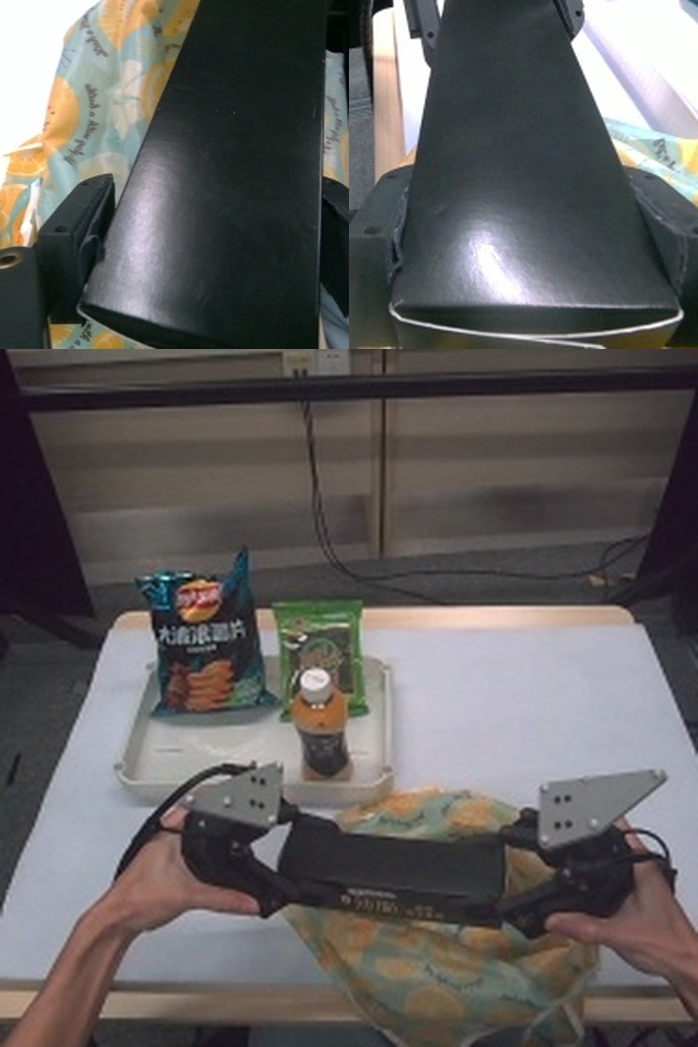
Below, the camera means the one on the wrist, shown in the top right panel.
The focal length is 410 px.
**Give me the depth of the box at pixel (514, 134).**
10.4 cm

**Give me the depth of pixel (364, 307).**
7.1 cm

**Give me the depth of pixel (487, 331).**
7.0 cm

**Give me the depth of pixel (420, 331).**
6.7 cm

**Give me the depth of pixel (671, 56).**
40.5 cm

